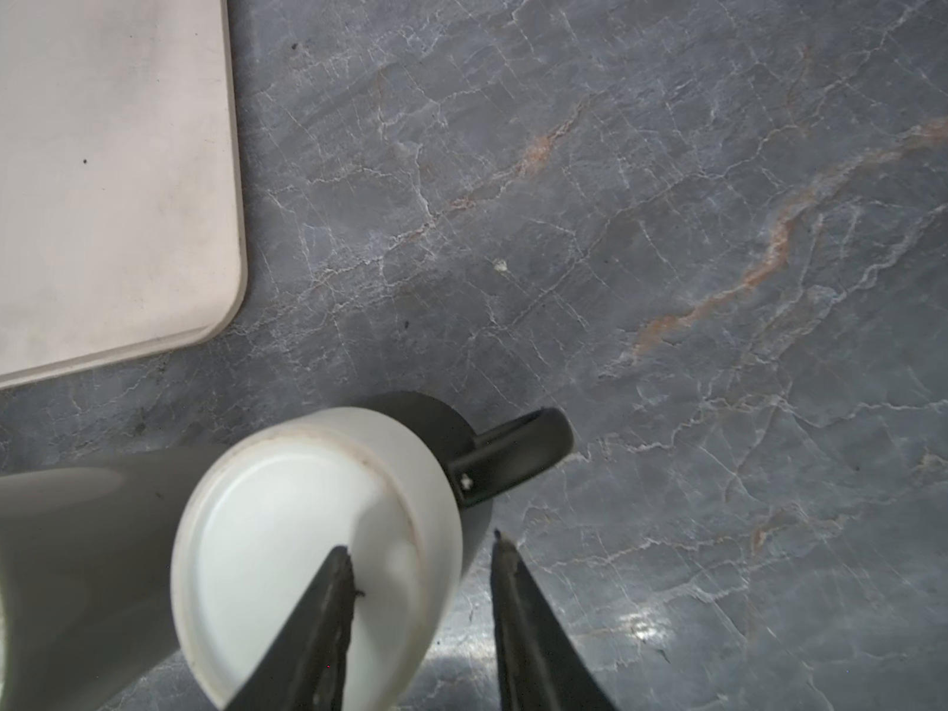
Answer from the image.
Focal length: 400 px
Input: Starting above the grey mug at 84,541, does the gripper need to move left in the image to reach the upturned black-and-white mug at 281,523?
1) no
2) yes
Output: 1
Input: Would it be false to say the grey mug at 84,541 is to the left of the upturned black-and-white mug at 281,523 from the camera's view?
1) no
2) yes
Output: 1
